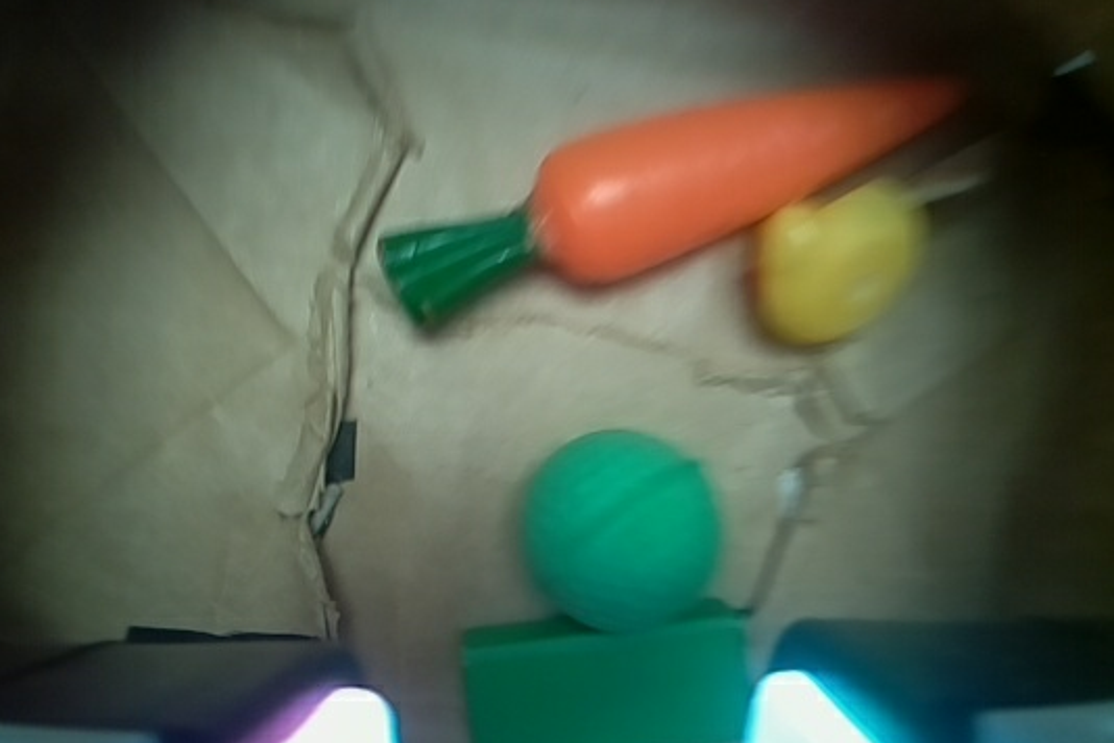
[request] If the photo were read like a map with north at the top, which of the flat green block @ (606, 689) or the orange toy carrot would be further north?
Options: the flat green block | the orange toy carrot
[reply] the orange toy carrot
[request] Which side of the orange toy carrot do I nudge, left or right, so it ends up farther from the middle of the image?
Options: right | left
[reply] left
